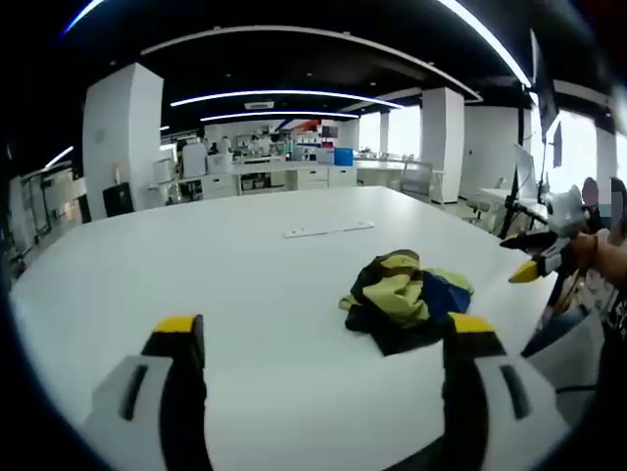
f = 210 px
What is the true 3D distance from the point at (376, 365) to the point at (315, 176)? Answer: 248.6 cm.
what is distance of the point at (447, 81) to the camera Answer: 302.6 cm.
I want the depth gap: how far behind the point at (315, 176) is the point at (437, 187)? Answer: 109.1 cm.
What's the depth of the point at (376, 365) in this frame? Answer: 22.6 cm.
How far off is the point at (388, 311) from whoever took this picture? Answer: 27.2 cm.
